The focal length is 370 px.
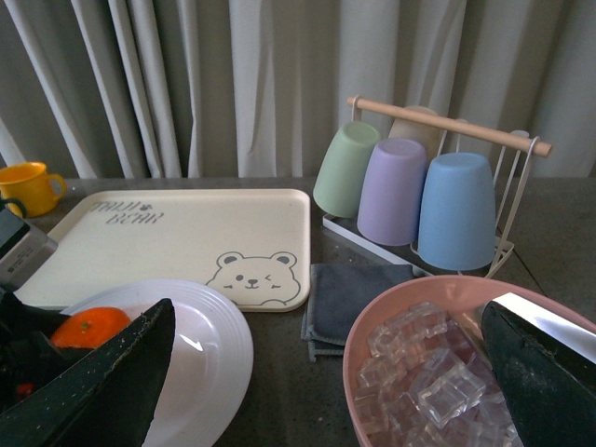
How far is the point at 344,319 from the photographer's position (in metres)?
0.384

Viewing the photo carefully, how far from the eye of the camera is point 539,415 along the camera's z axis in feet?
0.259

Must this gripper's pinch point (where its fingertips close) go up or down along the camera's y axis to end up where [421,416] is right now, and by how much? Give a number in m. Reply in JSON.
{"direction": "down", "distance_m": 0.106}

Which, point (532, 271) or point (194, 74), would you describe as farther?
point (194, 74)

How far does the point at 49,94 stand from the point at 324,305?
0.571 metres

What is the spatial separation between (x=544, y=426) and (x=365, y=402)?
18.4 centimetres

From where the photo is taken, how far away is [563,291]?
1.409 feet

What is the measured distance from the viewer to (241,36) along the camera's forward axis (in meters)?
0.540

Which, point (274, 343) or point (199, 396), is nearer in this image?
point (199, 396)

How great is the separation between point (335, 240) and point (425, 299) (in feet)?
0.717

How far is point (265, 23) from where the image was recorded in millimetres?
530

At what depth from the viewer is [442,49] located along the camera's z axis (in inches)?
21.33

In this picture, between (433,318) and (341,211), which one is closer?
(433,318)

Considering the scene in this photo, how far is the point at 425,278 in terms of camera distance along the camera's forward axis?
1.008ft

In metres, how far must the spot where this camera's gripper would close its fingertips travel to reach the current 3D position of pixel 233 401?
0.225

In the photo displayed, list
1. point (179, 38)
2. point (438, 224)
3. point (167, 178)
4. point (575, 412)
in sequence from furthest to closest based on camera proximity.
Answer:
point (167, 178) > point (179, 38) > point (438, 224) > point (575, 412)

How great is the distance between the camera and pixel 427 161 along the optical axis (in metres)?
0.387

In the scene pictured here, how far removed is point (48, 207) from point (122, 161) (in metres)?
0.145

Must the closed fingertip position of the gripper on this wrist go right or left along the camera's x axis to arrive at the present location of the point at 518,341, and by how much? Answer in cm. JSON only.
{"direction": "right", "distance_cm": 4.3}

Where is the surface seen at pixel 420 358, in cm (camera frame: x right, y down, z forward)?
(9.8, 10.4, 29.6)

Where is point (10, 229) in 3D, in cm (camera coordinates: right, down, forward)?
(-19.0, 0.1, 24.2)

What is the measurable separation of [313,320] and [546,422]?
0.314 m

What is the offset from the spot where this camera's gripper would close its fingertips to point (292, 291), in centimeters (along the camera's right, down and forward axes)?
(-1.4, 5.2, 33.2)

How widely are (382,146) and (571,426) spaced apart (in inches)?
13.66

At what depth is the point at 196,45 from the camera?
559 mm

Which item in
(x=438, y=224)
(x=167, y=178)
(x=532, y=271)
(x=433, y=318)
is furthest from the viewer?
(x=167, y=178)

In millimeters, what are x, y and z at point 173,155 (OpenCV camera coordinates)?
(-226, -131, 672)
